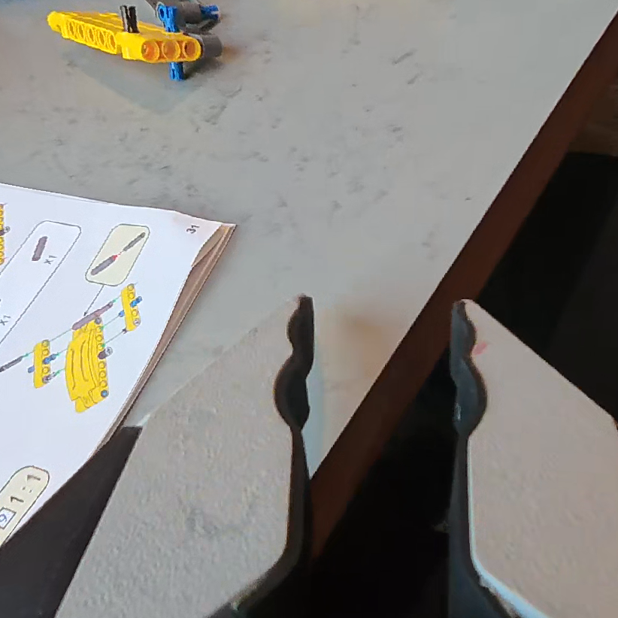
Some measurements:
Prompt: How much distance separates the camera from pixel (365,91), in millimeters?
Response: 218mm

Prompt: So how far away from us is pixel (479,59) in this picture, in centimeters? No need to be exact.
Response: 21cm

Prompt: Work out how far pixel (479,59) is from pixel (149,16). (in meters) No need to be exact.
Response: 0.15m

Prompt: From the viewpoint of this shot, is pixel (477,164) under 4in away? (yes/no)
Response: no

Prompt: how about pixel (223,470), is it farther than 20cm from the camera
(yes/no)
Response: no

